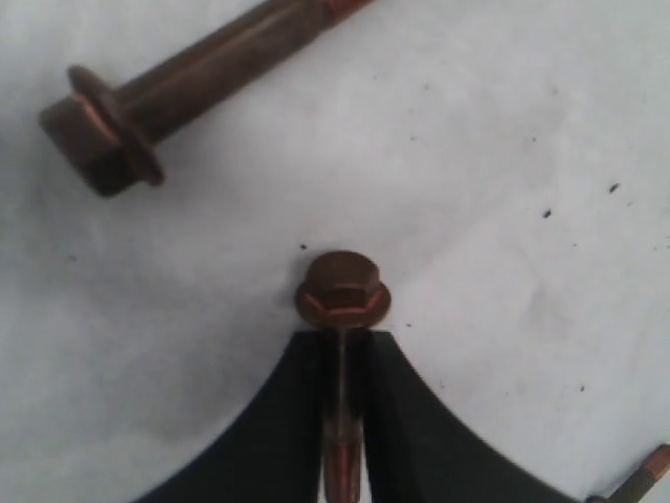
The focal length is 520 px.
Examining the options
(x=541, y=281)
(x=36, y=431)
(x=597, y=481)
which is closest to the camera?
(x=36, y=431)

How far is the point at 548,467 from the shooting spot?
21.3 cm

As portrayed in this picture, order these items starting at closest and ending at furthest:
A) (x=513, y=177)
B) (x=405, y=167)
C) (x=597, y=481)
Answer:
(x=405, y=167), (x=513, y=177), (x=597, y=481)

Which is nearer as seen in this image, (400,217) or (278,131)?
(278,131)

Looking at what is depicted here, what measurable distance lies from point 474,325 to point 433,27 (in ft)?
0.289

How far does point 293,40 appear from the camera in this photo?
92mm

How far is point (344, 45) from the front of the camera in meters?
0.106

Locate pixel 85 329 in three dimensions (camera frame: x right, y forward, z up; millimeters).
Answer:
(-47, 97, -19)

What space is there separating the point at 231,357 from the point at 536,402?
128mm

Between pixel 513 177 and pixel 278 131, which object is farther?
pixel 513 177

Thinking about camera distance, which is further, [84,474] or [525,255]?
[525,255]

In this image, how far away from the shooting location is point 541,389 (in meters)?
0.191

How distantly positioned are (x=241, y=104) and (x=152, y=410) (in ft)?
0.218

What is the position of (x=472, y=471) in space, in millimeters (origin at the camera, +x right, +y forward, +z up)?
(17, 66, -30)

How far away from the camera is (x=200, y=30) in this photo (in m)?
0.091

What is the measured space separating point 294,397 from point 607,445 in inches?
8.33

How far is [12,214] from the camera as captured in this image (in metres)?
0.085

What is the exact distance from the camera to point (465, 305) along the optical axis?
153 mm

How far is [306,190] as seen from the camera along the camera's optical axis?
0.112 meters

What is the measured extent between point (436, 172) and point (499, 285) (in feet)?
0.161

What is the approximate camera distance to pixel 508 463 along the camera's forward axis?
0.068 metres

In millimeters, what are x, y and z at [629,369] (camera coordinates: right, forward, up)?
(126, 223, -60)

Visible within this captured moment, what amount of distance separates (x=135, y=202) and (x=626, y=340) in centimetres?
20.1
